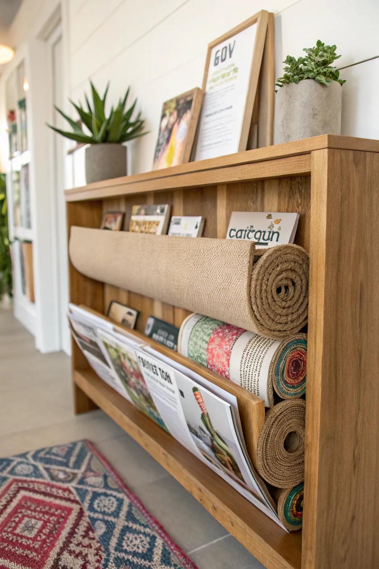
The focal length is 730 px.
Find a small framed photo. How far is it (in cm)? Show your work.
Pixel: (177, 129)
Endpoints: (164, 167), (193, 89)
Apparent span = √((193 − 164)² + (167 − 89)²) = 83 px
True span ≈ 20.0 cm
Depth = focal length × true span / apparent span = 730 × 20.0 / 83 = 175.9 cm
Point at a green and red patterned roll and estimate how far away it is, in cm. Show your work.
Pixel: (247, 357)
Endpoints: (180, 331), (305, 379)
Apparent span = √((305 − 180)² + (379 − 331)²) = 134 px
True span ≈ 24.8 cm
Depth = focal length × true span / apparent span = 730 × 24.8 / 134 = 135.1 cm
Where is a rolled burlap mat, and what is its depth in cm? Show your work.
Pixel: (203, 276)
Endpoints: (69, 247), (307, 298)
Apparent span = √((307 − 69)² + (298 − 247)²) = 243 px
True span ≈ 44.9 cm
Depth = focal length × true span / apparent span = 730 × 44.9 / 243 = 134.9 cm
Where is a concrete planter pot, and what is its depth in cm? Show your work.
Pixel: (307, 110)
Endpoints: (275, 125), (341, 95)
Apparent span = √((341 − 275)² + (125 − 95)²) = 72 px
True span ≈ 12.6 cm
Depth = focal length × true span / apparent span = 730 × 12.6 / 72 = 127.8 cm
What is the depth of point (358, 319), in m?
1.197
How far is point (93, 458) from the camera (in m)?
1.954
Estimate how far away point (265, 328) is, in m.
1.258
